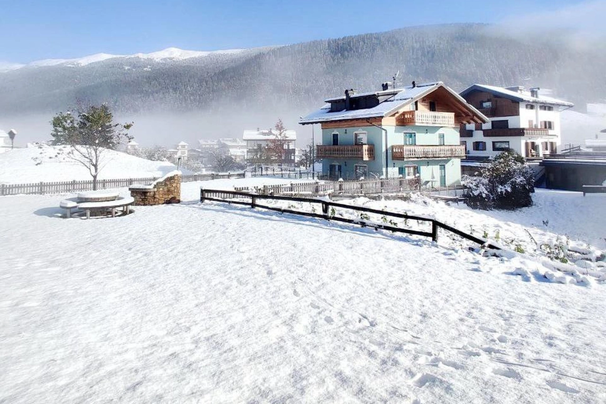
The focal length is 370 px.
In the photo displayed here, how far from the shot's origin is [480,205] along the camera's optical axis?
31.2 metres

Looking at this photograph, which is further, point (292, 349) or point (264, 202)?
point (264, 202)

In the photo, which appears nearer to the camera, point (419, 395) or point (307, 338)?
point (419, 395)

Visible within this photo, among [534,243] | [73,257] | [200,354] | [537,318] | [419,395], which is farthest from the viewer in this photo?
[534,243]

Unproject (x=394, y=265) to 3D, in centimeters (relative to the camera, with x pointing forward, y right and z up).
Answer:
(971, 241, -168)

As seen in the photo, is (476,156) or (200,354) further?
(476,156)

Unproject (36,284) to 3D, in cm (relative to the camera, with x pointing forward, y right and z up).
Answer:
(812, -585, -182)

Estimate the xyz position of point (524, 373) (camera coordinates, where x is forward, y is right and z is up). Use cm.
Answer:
(480, 288, -223)

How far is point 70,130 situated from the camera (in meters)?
32.8

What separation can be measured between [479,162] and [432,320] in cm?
4686

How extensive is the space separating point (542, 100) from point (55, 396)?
60.2 m

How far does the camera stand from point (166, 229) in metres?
14.2

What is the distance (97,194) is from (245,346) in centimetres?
1509

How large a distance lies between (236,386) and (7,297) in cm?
585

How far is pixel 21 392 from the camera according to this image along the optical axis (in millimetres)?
4332

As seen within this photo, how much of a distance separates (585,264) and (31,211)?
24.1m

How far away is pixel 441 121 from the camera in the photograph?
123 feet

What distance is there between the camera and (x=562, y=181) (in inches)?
1697

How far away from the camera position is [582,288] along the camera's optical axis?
8.41m

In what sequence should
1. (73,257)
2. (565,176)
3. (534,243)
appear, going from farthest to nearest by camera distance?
(565,176), (534,243), (73,257)

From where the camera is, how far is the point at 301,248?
440 inches

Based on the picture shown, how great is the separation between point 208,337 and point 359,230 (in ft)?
29.6

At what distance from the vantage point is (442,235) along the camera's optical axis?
15.4 m
